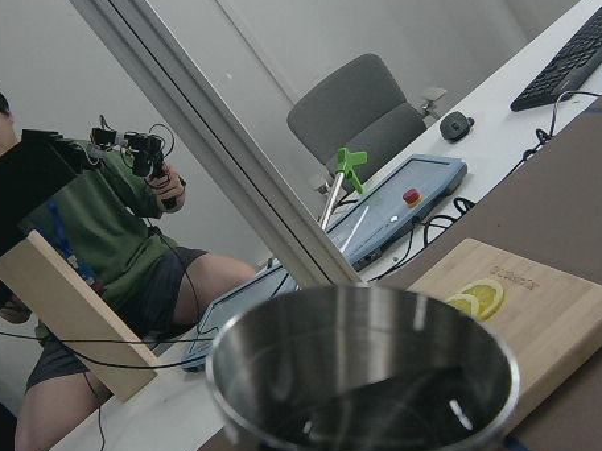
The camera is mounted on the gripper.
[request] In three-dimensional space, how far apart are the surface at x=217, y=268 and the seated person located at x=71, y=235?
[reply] 0.43m
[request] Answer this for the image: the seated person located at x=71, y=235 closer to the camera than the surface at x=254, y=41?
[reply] yep
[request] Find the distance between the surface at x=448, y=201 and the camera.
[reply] 1.07m
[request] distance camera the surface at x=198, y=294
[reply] 1.51m
